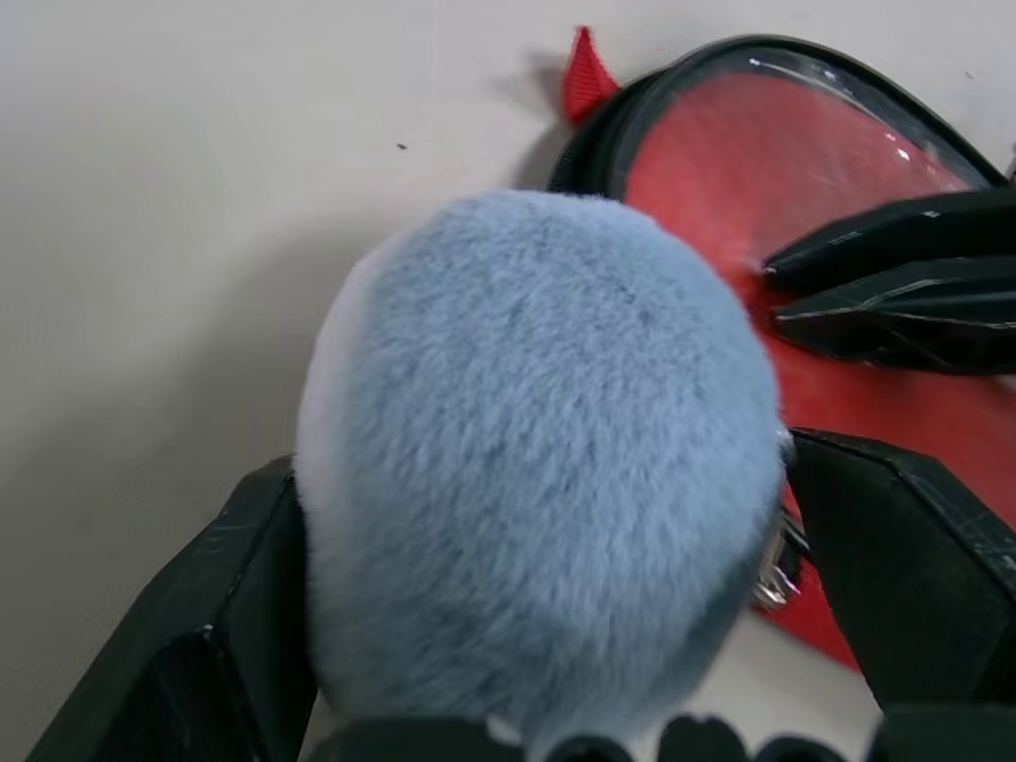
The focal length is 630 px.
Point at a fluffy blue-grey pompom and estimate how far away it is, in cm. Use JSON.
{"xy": [540, 462], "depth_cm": 6.4}
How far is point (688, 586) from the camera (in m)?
0.068
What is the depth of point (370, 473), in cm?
6.6
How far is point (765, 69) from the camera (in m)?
0.191
